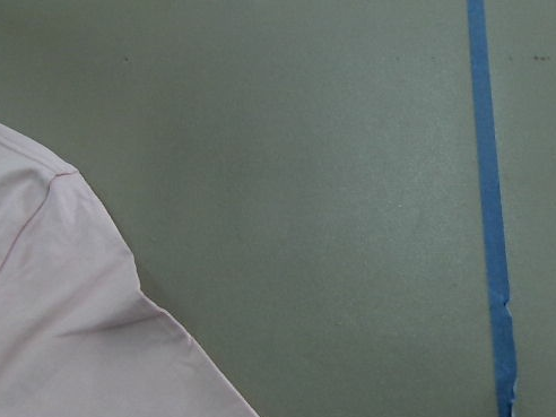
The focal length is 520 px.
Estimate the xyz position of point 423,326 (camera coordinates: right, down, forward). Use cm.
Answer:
(6.8, 5.5, 24.5)

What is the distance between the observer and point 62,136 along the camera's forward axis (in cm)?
31.2

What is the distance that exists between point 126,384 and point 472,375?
16.0cm

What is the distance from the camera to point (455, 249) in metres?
0.260

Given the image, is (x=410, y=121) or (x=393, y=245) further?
(x=410, y=121)

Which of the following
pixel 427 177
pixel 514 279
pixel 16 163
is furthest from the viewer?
pixel 16 163

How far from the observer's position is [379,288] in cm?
25.5

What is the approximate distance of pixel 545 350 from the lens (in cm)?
23.5

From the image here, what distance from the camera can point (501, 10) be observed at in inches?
12.73

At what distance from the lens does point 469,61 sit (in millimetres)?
309

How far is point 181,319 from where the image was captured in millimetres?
257

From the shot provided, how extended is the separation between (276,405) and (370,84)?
0.611ft

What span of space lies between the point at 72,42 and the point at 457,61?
0.795 feet

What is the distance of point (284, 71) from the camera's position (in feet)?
1.043

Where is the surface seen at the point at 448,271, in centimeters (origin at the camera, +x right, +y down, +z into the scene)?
(8.3, 3.1, 25.5)

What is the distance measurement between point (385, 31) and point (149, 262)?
19.8 cm

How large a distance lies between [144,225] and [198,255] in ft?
0.118

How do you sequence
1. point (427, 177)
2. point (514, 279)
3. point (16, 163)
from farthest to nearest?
point (16, 163) > point (427, 177) > point (514, 279)

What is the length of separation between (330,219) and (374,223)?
0.90 inches

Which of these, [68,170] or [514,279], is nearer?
[514,279]

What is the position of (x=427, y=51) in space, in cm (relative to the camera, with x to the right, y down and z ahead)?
(8.9, -9.4, 31.5)

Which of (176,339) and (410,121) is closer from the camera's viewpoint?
(176,339)

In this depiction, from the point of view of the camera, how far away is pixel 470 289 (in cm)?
25.0
